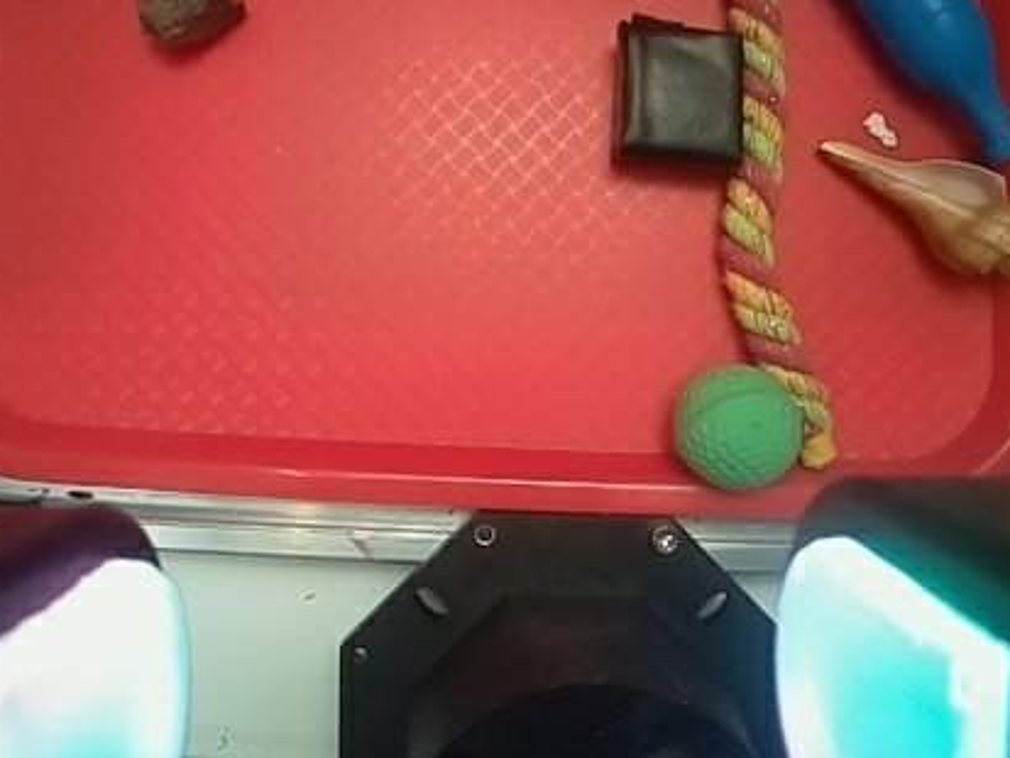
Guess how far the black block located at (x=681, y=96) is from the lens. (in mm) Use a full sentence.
Looking through the camera, the black block located at (x=681, y=96) is about 276 millimetres away.
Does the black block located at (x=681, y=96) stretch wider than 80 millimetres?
No
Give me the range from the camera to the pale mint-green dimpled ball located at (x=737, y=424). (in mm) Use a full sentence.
In this image, the depth of the pale mint-green dimpled ball located at (x=737, y=424) is roughly 262 millimetres.
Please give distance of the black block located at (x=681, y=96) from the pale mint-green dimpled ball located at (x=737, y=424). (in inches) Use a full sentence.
The vector from the black block located at (x=681, y=96) to the pale mint-green dimpled ball located at (x=737, y=424) has a length of 4.4 inches.
